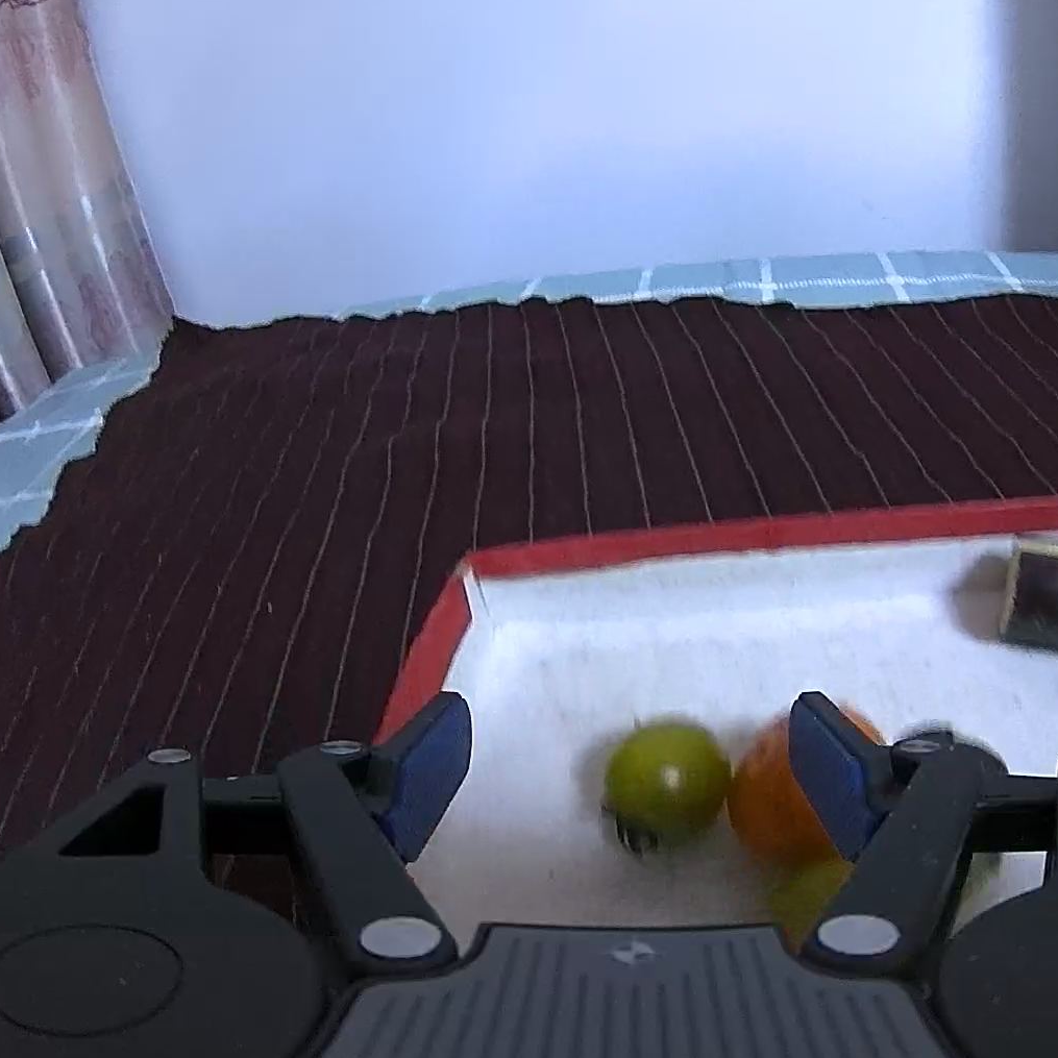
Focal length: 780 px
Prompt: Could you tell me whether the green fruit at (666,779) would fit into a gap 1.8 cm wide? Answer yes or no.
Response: no

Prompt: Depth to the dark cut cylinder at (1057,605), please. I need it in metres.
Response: 0.213 m

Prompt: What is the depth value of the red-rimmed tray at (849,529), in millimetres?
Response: 250 mm

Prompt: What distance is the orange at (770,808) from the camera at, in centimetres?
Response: 17.3 cm

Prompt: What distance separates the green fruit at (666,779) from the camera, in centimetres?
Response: 18.5 cm

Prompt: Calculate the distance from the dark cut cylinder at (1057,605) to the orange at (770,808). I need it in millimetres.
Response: 113 mm

